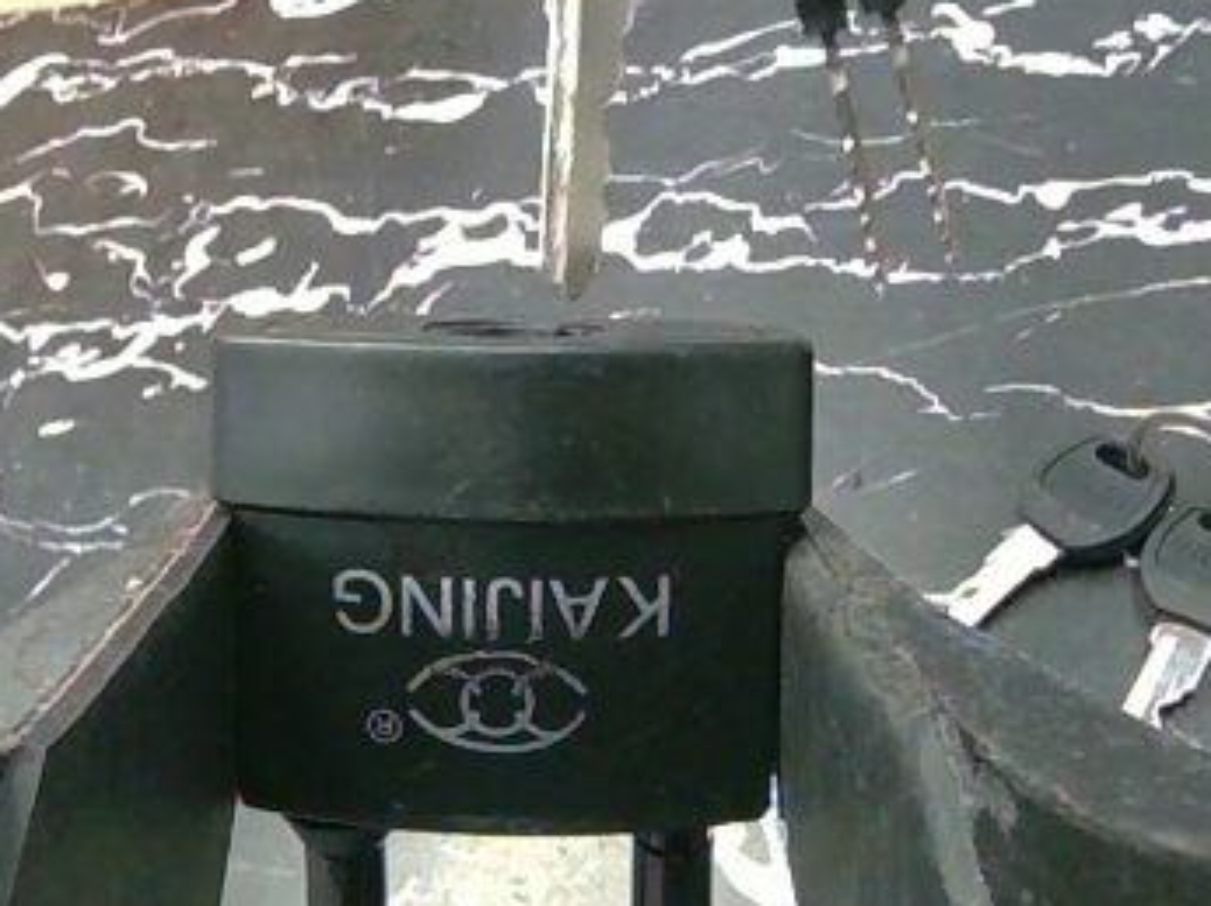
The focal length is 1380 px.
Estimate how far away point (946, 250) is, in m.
0.284
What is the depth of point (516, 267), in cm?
32.7
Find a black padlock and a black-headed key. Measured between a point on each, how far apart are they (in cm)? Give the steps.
Black padlock: pixel (509, 533), depth: about 12.2 cm
Black-headed key: pixel (1093, 498), depth: about 23.1 cm
Gap across the image: about 9.8 cm
Depth gap = 23.1 - 12.2 = 10.9 cm
Total distance = sqrt(gap across the image^2 + depth gap^2) = sqrt(9.8^2 + 10.9^2) = 14.7 cm
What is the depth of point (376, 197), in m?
0.363
